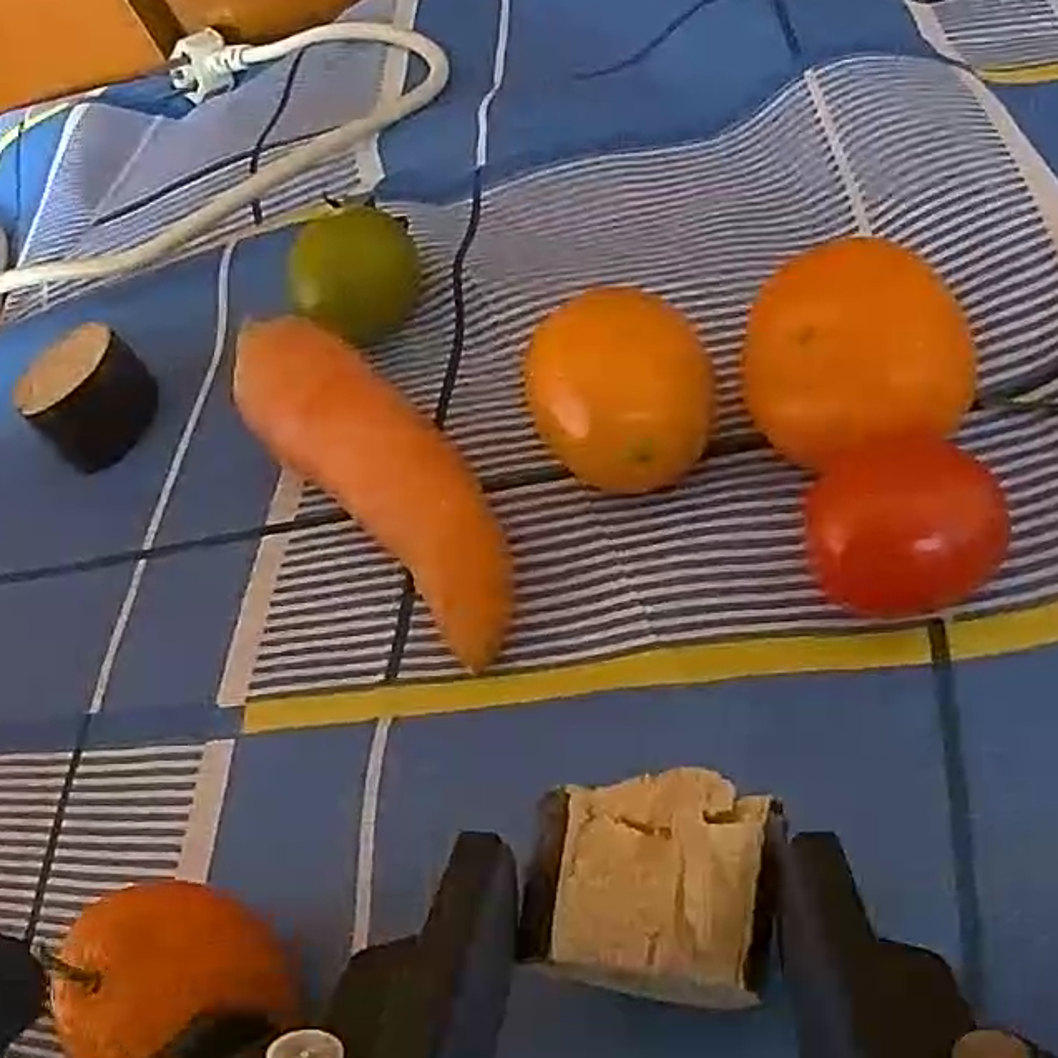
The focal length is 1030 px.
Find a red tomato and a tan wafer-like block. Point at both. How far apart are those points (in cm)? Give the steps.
Red tomato: pixel (904, 527), depth ≈ 14.4 cm
Tan wafer-like block: pixel (660, 887), depth ≈ 11.3 cm
Gap in the image plane ≈ 5.6 cm
Depth gap = 14.4 - 11.3 = 3.1 cm
Distance = √(gap in the image plane² + depth gap²) = √(5.6² + 3.1²) = 6.4 cm
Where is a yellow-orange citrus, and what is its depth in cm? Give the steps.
Pixel: (618, 389)
Edges: (618, 288), (618, 494)
Size in pixels = 494 - 288 = 206 px
Real size ≈ 3.6 cm
Distance = focal length · real size / size in pixels = 1030 · 3.6 / 206 = 18.0 cm
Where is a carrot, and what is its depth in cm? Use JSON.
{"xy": [381, 477], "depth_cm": 18.2}
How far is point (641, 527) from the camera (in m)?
0.18
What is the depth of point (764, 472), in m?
0.18
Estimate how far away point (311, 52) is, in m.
0.33
